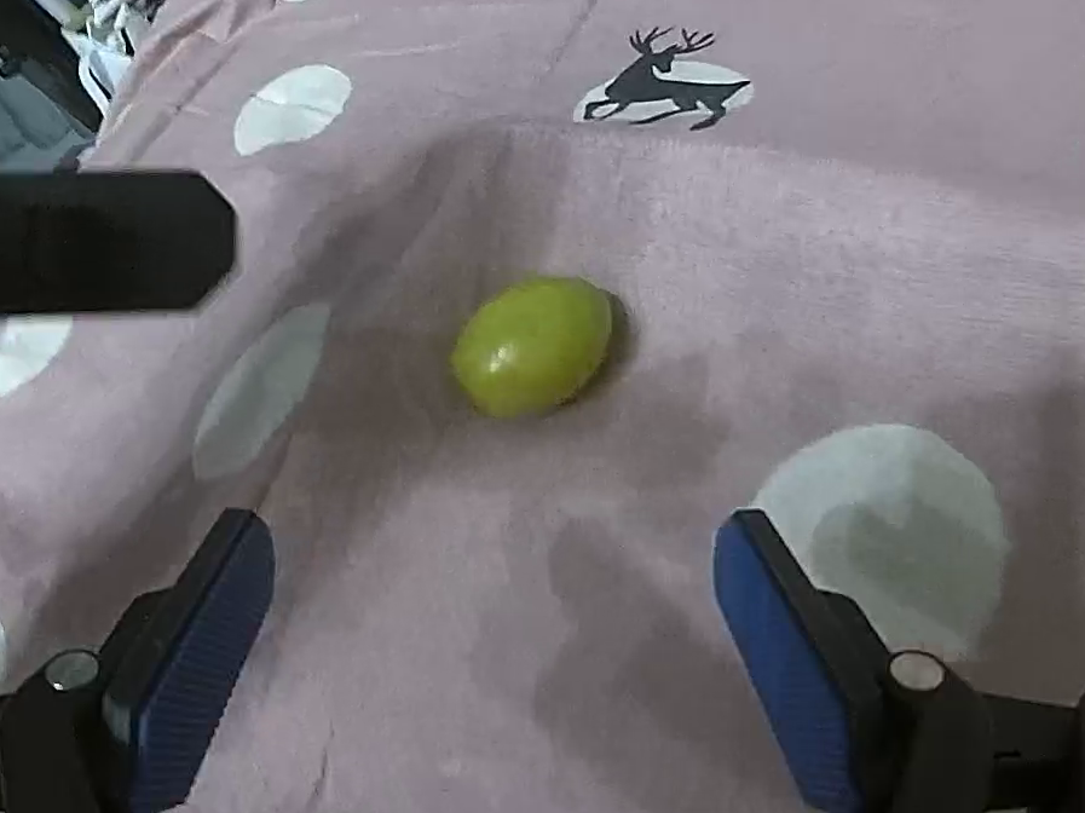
Edge to edge, the yellow-green fruit @ (535, 344) spans 4.6 centimetres.
Between the yellow-green fruit @ (535, 344) and the cloth @ (952, 5), the one that lies farther from the camera is the cloth.
